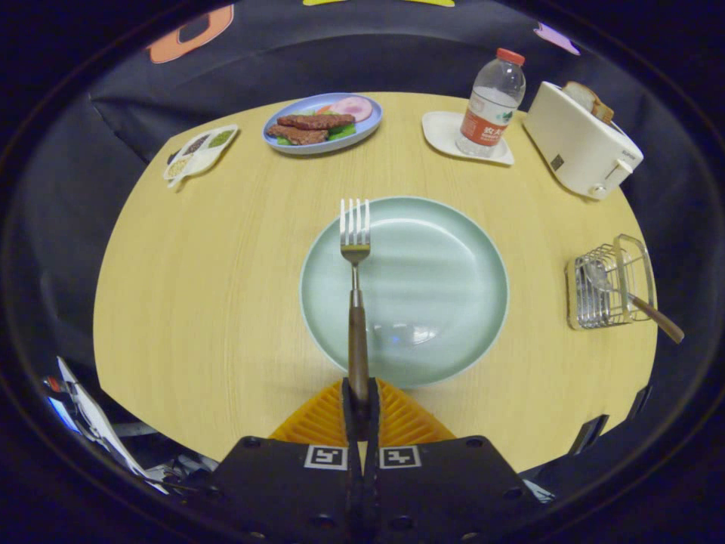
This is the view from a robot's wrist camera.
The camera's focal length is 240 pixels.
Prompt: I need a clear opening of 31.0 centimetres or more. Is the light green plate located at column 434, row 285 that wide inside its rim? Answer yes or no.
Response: no

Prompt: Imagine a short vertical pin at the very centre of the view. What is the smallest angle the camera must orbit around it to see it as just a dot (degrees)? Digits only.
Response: 18

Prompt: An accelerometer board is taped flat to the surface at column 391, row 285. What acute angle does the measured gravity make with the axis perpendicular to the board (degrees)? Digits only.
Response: 0

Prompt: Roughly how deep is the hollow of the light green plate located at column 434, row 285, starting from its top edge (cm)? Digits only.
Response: 2.2

